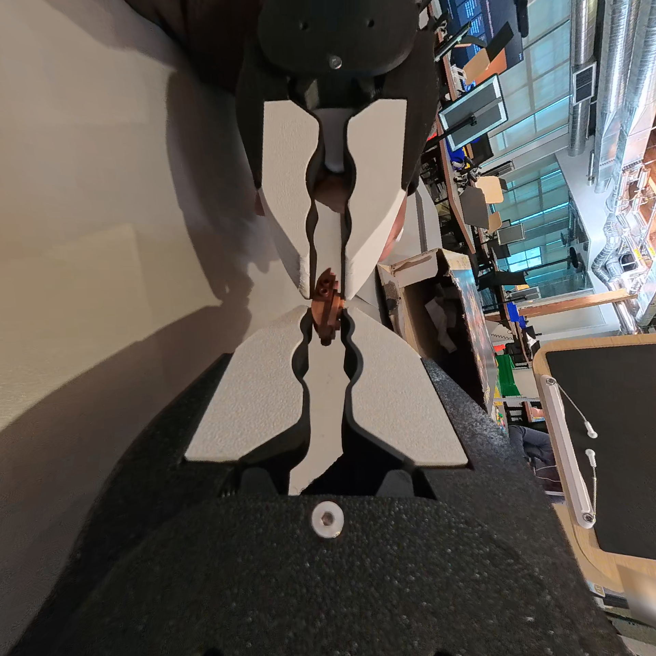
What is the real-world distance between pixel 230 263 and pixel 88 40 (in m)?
0.131

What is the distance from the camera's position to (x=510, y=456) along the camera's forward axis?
65mm

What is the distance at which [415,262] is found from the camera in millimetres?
397

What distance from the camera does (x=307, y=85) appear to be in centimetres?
12.8

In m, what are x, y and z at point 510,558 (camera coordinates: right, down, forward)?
(0.030, 0.038, 0.046)

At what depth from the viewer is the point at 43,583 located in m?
0.096

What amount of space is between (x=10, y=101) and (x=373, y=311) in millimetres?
311

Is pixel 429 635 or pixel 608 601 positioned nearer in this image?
pixel 429 635

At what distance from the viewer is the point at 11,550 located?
0.093 meters

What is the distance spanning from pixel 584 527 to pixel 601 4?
683.7 cm

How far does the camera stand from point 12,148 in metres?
0.114

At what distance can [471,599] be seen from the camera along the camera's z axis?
0.136ft

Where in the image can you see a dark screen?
(477, 19)

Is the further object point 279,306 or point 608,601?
point 608,601

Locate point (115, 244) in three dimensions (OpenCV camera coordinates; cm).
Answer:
(-10.5, -4.2, 13.7)

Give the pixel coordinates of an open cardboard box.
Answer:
(475, 319)

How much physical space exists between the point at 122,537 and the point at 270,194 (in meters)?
0.127

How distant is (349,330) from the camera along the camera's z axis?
0.111 metres

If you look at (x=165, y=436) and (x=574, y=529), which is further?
(x=574, y=529)
